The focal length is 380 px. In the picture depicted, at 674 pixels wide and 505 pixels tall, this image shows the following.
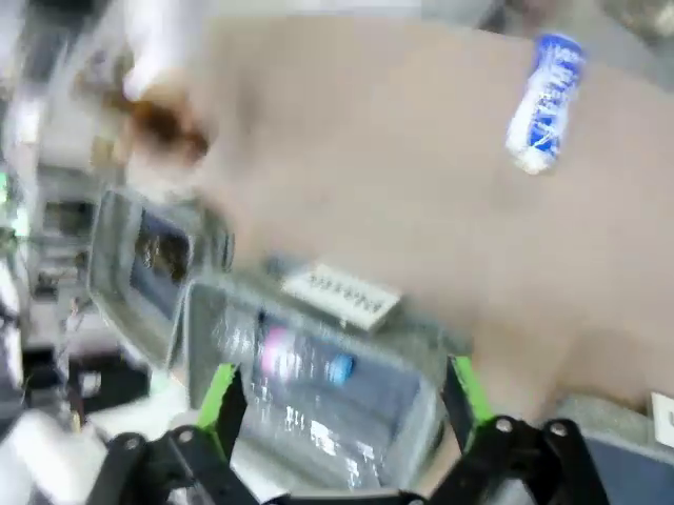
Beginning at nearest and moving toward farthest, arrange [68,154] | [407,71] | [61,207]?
[407,71] < [61,207] < [68,154]

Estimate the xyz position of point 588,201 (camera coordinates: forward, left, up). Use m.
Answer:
(0.302, -0.237, 0.056)

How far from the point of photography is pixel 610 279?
0.29 metres

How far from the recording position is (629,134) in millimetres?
276

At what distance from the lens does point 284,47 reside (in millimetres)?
478

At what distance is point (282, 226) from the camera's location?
0.48 metres

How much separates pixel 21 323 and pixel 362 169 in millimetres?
2180

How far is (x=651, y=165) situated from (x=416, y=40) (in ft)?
0.95

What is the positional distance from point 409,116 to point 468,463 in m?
0.38

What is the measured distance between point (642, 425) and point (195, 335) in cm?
48.7

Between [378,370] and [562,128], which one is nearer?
[562,128]

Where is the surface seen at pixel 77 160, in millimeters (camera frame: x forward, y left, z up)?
(2092, 1752, 676)

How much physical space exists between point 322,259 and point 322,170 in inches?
4.17

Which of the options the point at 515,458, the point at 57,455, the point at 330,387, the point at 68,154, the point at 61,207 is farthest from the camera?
the point at 68,154

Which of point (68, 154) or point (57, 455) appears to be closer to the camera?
point (57, 455)

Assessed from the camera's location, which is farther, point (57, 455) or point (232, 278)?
point (57, 455)

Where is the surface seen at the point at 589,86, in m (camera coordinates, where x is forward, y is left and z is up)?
(0.292, -0.252, 0.173)

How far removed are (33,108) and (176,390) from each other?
1.57m

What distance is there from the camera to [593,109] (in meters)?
0.29

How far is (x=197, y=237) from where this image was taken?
0.46 metres

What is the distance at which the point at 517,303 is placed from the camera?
338 mm

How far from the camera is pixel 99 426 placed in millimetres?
614

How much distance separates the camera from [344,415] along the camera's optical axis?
42.4 cm
